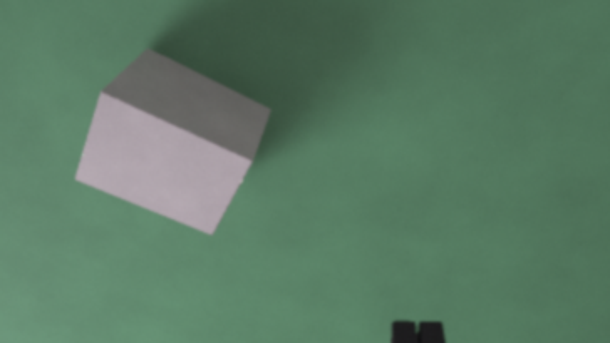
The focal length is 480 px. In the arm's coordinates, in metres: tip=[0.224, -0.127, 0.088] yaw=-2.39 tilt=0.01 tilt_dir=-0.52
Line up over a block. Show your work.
Block: pixel (171, 141)
Spot straight below the gripper: (390, 99)
Gap right in the picture ≈ -0.098 m
Gap up in the picture ≈ 0.004 m
Picture right, in the arm's axes = (cos(yaw), sin(yaw)) = (cos(-2.39), sin(-2.39)) = (-0.731, -0.683)
Picture up, in the arm's axes = (-sin(yaw), cos(yaw)) = (0.683, -0.731)
Move = gap right * picture right + gap up * picture up = -0.098 * (-0.731, -0.683) + 0.004 * (0.683, -0.731) = (0.074, 0.064) m
Goal = tip + move = (0.224, -0.127) + (0.074, 0.064) = (0.298, -0.063) m
Distance to move = sqrt(0.074^2 + 0.064^2) = 0.098 m
Lined up before the move (within 0.02 m)? 0.098 >= 0.02, so no
